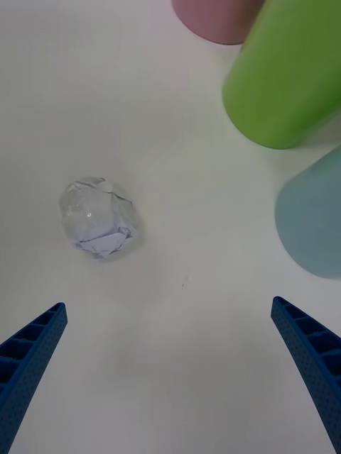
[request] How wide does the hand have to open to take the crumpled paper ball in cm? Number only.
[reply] 6
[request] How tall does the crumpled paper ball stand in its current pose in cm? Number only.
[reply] 7
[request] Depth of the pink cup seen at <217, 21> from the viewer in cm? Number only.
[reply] 39
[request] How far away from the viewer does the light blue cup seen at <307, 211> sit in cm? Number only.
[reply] 31
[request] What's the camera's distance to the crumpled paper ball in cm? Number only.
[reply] 25
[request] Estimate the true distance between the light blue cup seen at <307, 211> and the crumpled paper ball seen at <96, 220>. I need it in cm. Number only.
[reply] 23
